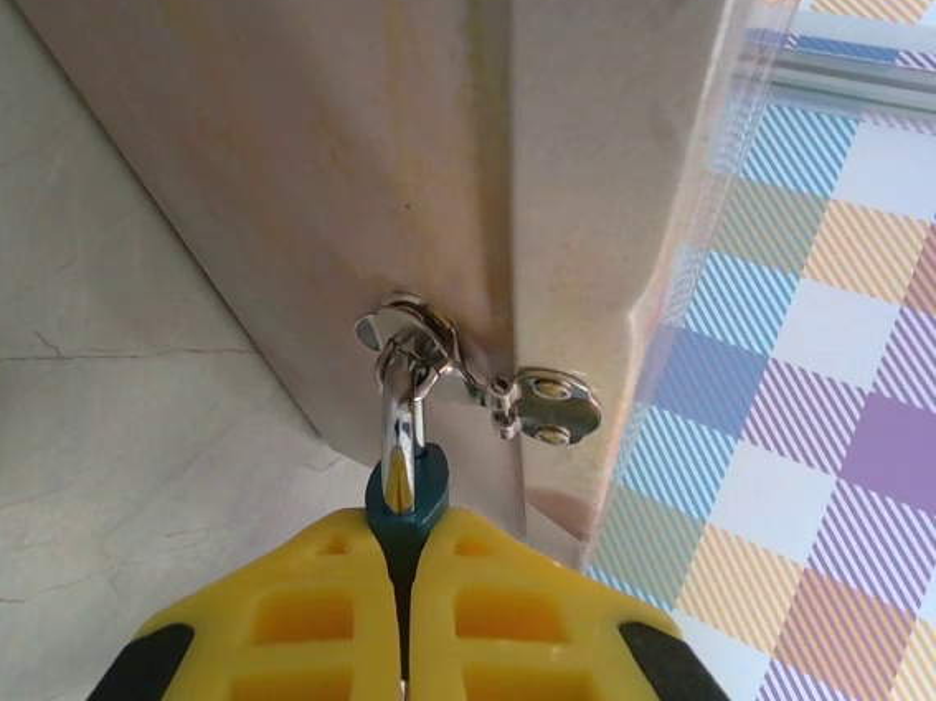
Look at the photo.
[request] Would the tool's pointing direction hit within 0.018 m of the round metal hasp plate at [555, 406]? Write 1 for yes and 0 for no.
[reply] 0
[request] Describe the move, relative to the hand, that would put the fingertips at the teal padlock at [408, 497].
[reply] right 0.001 m; up 0.013 m; back 0.003 m
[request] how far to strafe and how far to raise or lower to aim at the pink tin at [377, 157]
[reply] left 0.003 m; up 0.056 m
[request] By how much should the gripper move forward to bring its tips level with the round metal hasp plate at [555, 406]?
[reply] roughly 0.008 m
